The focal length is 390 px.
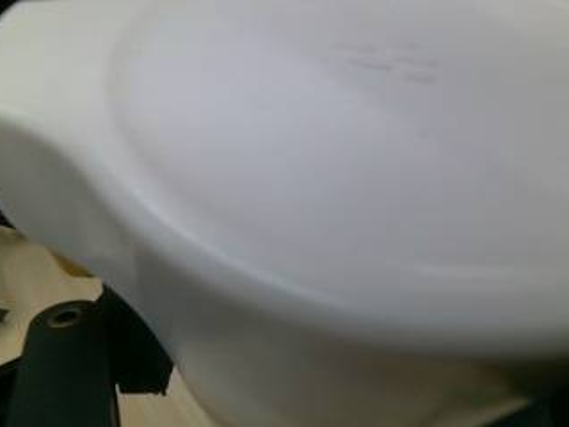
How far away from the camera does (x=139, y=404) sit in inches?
10.88

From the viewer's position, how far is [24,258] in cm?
36.0

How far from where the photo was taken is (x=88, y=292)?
0.339 m

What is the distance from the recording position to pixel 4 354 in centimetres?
30.3
